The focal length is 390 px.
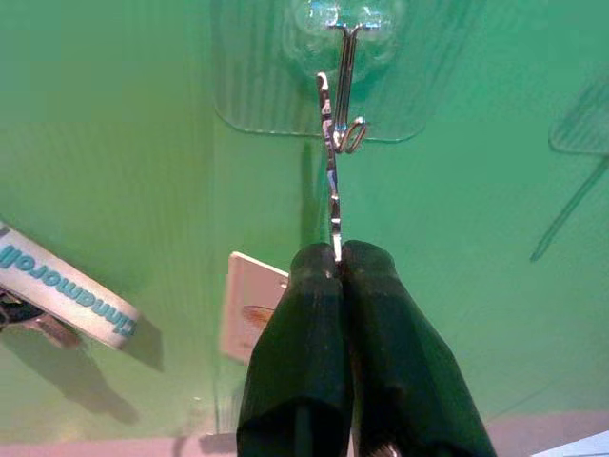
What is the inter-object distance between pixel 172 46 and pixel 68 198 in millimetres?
60

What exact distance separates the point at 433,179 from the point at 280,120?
0.052 m

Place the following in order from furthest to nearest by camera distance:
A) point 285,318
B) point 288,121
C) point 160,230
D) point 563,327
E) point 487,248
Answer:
point 563,327
point 487,248
point 160,230
point 288,121
point 285,318

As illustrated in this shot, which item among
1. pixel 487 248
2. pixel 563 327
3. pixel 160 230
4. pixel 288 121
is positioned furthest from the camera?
pixel 563 327

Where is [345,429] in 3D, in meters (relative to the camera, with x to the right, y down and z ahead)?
(0.006, 0.032, 0.060)

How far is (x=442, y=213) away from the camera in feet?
0.437

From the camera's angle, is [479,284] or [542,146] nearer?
[542,146]

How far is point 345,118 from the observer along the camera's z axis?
101 mm

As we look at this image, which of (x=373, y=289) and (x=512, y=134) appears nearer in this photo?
(x=373, y=289)

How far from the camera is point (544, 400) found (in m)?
0.295

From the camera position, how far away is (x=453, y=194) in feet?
0.417

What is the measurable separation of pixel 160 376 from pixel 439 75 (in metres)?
0.196

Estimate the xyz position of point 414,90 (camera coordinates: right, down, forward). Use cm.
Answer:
(2.8, -3.5, 9.9)

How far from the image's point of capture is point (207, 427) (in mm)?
275

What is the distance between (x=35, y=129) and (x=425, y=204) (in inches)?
4.51

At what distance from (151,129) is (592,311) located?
0.217 m

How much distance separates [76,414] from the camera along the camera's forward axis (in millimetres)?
234

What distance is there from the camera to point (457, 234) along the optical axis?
5.61 inches

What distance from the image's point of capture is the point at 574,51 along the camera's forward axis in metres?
0.097

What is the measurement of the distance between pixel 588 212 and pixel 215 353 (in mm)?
173

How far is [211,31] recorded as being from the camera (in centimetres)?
8.6

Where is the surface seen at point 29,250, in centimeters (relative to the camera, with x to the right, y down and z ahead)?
(-8.9, 0.8, 12.3)

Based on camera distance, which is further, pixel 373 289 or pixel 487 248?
pixel 487 248
